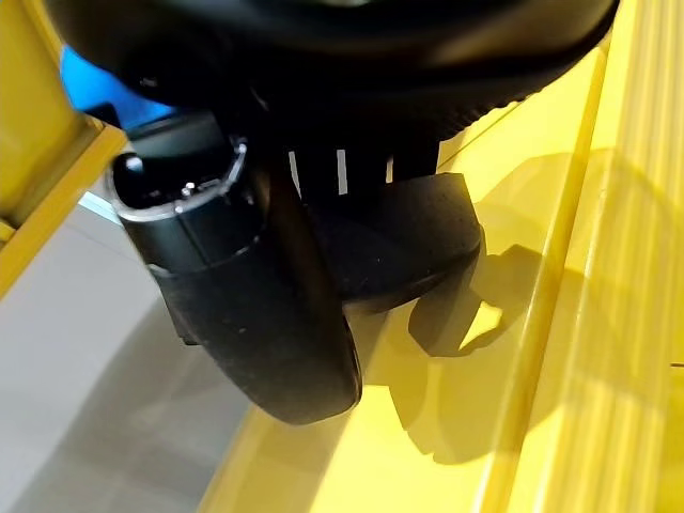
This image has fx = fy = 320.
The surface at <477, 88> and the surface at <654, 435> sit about 11.6 cm from each other.
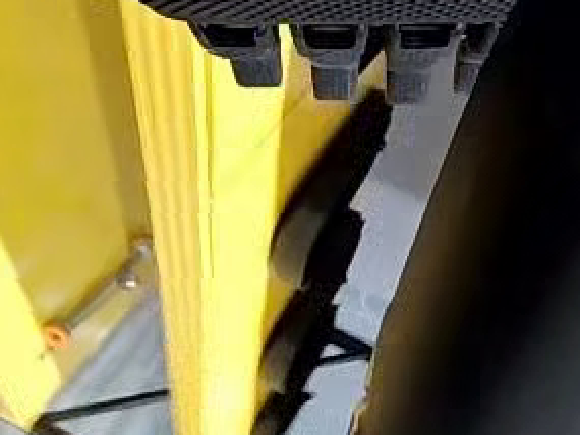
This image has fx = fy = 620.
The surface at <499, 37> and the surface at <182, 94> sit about 37.5 cm from each other.
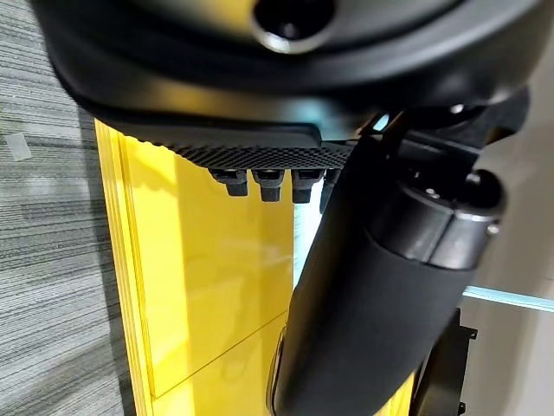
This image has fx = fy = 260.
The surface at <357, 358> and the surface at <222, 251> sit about 53.5 cm from each other.
